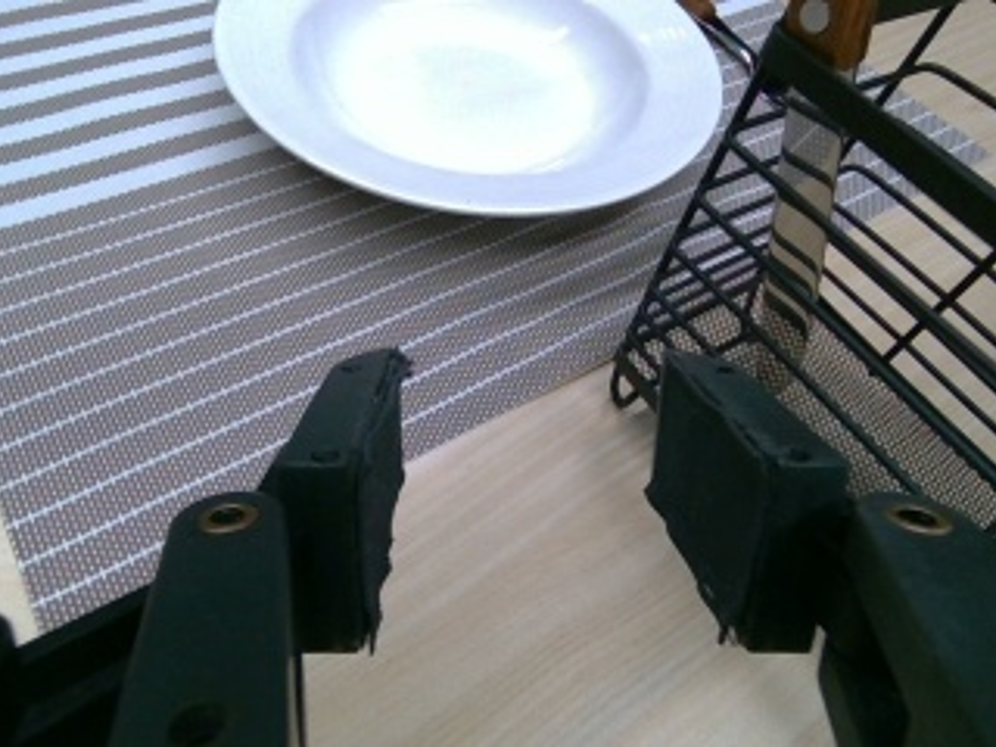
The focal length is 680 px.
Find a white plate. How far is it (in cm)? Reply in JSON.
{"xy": [487, 107], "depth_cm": 29.9}
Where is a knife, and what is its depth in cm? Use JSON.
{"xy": [841, 35], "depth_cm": 11.9}
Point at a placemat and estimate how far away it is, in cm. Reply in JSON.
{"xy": [163, 272], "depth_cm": 24.0}
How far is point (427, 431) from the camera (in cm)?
21.8
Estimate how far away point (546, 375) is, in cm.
23.5
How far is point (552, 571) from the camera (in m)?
0.199
